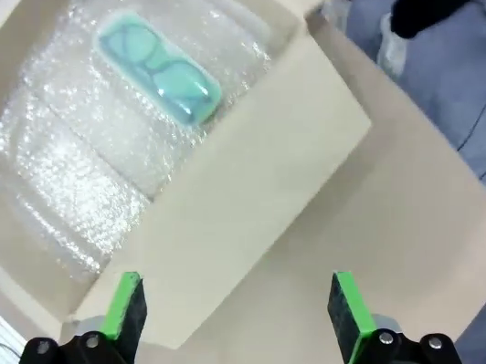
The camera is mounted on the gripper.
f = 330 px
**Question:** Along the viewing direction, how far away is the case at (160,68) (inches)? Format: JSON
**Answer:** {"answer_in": 12.6}

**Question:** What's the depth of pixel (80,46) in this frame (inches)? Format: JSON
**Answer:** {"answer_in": 13.4}

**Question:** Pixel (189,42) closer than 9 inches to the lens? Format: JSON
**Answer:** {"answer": false}

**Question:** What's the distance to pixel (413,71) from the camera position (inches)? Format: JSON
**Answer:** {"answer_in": 47.7}

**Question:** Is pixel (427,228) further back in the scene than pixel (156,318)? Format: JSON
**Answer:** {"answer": true}

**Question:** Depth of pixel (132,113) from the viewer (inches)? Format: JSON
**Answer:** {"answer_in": 13.8}

